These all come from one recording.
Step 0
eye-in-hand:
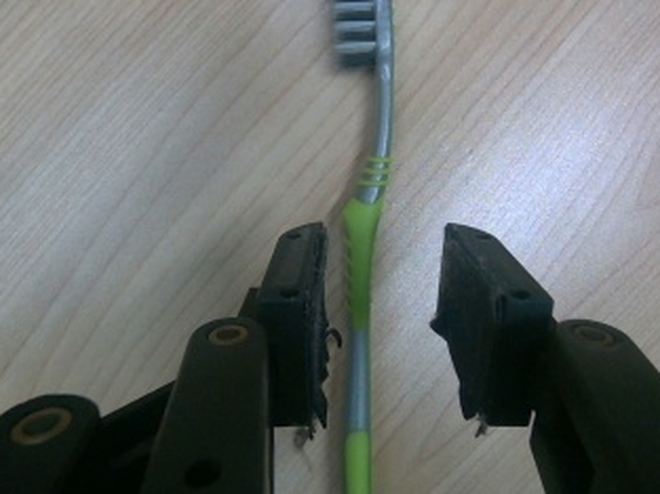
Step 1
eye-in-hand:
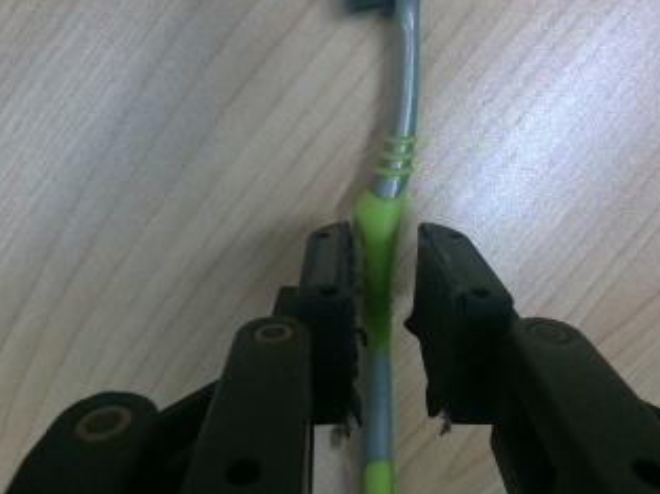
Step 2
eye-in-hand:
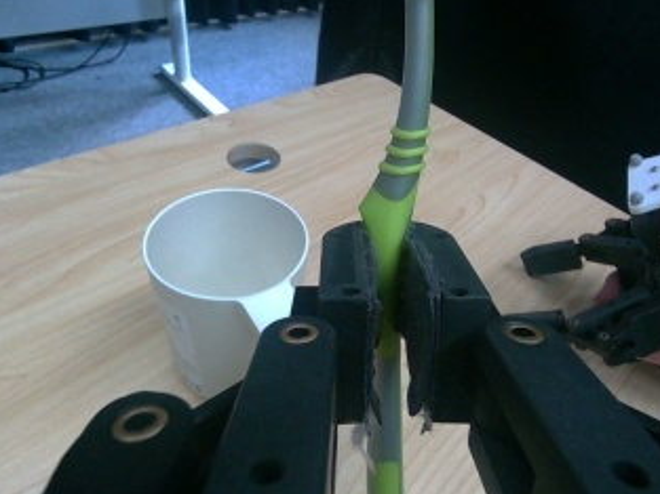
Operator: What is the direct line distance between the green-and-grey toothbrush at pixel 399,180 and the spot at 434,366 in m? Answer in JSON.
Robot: {"estimate_m": 0.039}
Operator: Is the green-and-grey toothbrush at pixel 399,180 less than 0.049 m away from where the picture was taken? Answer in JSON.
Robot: {"estimate": false}
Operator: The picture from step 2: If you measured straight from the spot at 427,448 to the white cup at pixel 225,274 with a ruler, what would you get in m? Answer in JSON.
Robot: {"estimate_m": 0.152}
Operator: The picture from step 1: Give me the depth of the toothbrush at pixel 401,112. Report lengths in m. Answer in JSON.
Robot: {"estimate_m": 0.101}
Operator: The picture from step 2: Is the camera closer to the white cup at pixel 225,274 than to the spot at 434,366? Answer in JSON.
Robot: {"estimate": false}
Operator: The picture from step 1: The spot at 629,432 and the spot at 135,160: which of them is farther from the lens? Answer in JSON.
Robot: {"estimate": "spot at 135,160"}
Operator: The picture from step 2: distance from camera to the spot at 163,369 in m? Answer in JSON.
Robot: {"estimate_m": 0.269}
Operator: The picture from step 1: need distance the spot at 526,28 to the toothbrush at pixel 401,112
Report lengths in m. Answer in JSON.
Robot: {"estimate_m": 0.036}
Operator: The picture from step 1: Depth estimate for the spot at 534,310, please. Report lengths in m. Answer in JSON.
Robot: {"estimate_m": 0.119}
